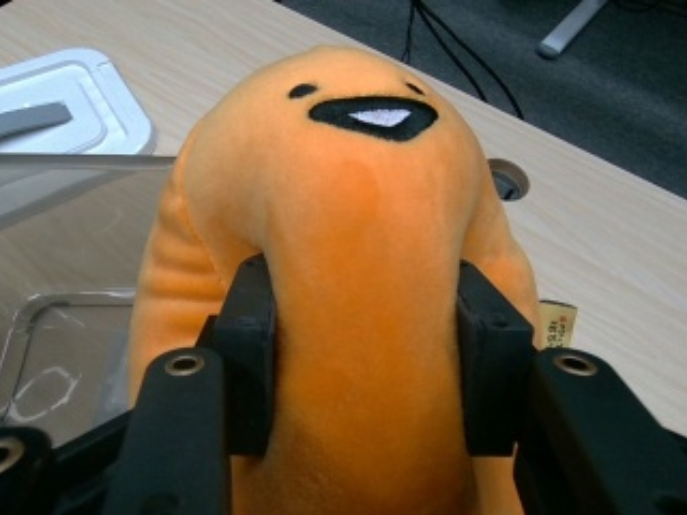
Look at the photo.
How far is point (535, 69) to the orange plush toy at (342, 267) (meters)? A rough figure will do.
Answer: 1.73 meters
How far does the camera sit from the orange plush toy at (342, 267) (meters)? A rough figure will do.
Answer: 0.08 meters
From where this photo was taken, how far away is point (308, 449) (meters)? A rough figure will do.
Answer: 0.08 meters
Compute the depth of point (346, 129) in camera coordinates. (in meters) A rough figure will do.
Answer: 0.08 meters
